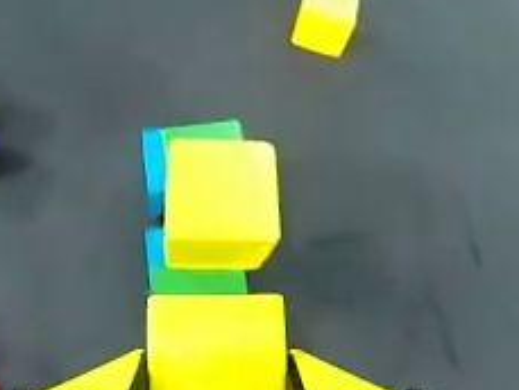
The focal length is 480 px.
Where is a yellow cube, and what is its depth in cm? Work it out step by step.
Pixel: (223, 189)
Edge pixels: (166, 204), (277, 204)
Apparent span = 277 - 166 = 111 px
Actual span ≈ 2.9 cm
Distance from the camera = focal length × actual span / apparent span = 480 × 2.9 / 111 = 12.5 cm
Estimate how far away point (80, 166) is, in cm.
22.2
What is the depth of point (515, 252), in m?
0.229
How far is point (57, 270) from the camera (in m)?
0.200
